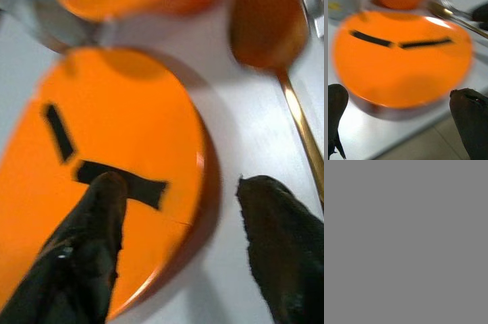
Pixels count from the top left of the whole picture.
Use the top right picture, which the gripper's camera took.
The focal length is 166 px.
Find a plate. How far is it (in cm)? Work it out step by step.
Pixel: (399, 59)
Edges: (332, 49), (468, 71)
Size in the image = sqrt((468 - 332)**2 + (71 - 49)**2) = 138 px
Real size ~ 20.6 cm
Depth = focal length * real size / size in the image = 166 * 20.6 / 138 = 24.8 cm
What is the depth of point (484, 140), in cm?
7.0
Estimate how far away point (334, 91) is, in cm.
8.5
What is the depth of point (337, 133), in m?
0.087
